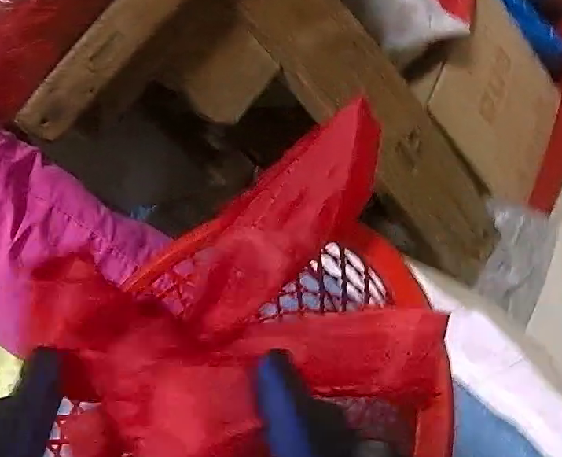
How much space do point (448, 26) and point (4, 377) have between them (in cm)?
102.8

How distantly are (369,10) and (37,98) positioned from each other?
39.8cm

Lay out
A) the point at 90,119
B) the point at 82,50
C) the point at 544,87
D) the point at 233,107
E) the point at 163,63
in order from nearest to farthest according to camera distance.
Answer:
the point at 82,50 < the point at 90,119 < the point at 163,63 < the point at 233,107 < the point at 544,87

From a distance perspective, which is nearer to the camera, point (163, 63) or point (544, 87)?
point (163, 63)

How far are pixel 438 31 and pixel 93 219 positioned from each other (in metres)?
0.484

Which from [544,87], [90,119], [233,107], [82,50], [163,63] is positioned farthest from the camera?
[544,87]

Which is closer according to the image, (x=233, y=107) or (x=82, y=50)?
(x=82, y=50)

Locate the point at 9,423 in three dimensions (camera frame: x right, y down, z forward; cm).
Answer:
(-5.2, 4.0, 7.9)

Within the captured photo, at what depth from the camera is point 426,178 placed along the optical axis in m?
0.539

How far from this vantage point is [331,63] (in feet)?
1.468

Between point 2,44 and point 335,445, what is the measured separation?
0.379 metres

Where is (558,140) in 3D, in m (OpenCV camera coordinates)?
(0.515, -0.151, 0.760)

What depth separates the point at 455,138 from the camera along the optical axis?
629 mm

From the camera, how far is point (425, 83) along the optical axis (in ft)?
1.989

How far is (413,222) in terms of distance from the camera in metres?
0.543

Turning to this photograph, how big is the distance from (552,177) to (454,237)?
0.310 m

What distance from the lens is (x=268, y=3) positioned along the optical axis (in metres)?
0.404

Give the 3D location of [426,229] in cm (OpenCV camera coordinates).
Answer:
(17.4, 0.1, 55.5)

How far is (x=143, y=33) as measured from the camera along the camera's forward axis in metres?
0.332

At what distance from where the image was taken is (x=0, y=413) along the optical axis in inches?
3.17

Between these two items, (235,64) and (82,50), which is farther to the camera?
(235,64)

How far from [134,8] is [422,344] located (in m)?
0.308

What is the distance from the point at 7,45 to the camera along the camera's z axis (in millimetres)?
323
